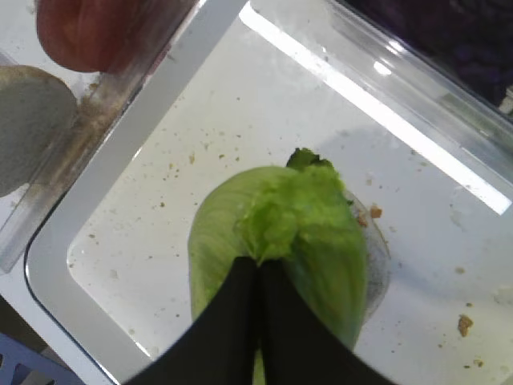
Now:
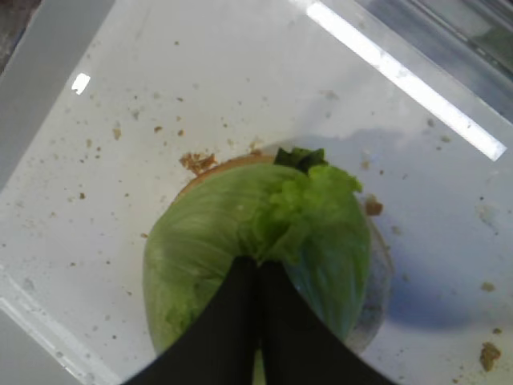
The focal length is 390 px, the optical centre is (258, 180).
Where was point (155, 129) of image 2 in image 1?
[220, 156]
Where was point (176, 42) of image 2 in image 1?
[238, 98]
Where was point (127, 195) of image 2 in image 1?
[196, 204]
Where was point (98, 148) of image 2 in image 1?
[177, 170]
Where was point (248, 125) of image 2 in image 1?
[286, 154]
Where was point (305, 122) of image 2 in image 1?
[326, 151]
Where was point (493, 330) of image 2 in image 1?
[466, 304]
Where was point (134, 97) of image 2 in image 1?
[205, 134]
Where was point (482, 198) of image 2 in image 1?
[451, 205]
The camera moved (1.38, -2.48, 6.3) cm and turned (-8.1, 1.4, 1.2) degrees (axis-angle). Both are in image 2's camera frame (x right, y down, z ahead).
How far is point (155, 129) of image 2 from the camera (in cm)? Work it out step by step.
In image 1: (220, 156)
Lens distortion: small
With the camera's turn undone = (220, 156) rotated by (8.1, -1.4, -1.2) degrees = (208, 101)
Shift in x = 208 - 155 = 53 px
Pixels from centre = 208 - 258 = -50 px
Depth = (focal length × move right - pixels from centre × move ahead) / shift = (390 × 1.38 - (-50) × 6.3) / 53 = (538.2 - (-315)) / 53 = 853.2 / 53 = 16.1 cm
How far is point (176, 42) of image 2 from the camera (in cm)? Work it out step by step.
In image 1: (238, 98)
Lens distortion: small
With the camera's turn undone = (238, 98) rotated by (8.1, -1.4, -1.2) degrees = (225, 39)
Shift in x = 225 - 176 = 49 px
Pixels from centre = 225 - 258 = -33 px
Depth = (focal length × move right - pixels from centre × move ahead) / shift = (390 × 1.38 - (-33) × 6.3) / 49 = (538.2 - (-207.9)) / 49 = 746.1 / 49 = 15.2 cm
